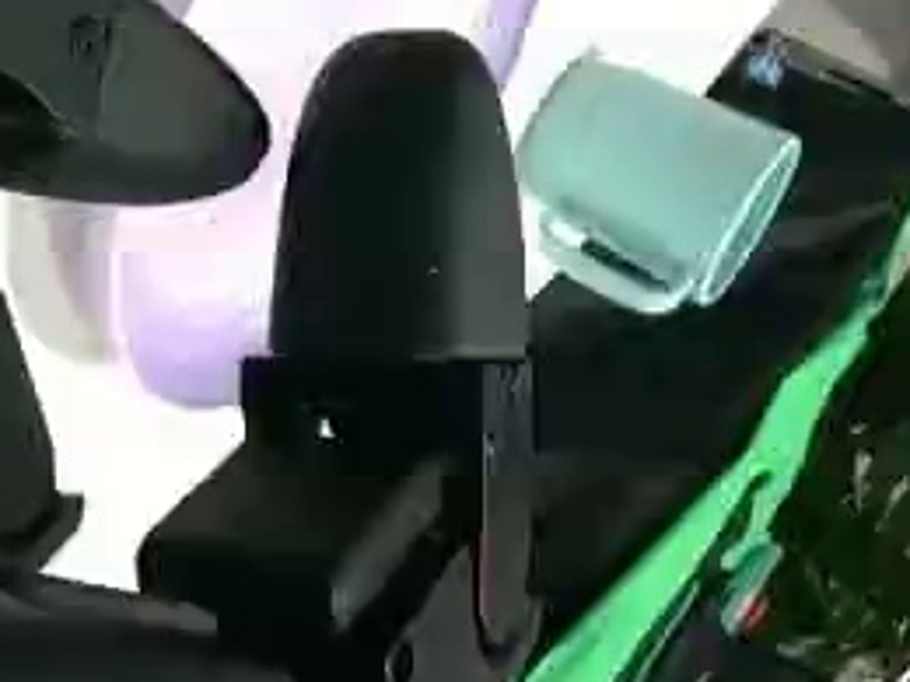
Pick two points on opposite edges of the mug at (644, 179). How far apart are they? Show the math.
True size: about 9.1 cm
Edge pixels: (593, 291), (687, 87)
Apparent size = sqrt((687 - 593)^2 + (291 - 87)^2) = 225 px
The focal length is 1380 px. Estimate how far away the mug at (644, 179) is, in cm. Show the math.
Distance from the camera = focal length * true size / apparent size = 1380 * 9.1 / 225 = 55.8 cm
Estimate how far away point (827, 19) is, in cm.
217.3
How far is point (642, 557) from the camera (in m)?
0.981
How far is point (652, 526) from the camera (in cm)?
99.3
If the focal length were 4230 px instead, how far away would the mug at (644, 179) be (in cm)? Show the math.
Distance from the camera = focal length * true size / apparent size = 4230 * 9.1 / 225 = 171.1 cm
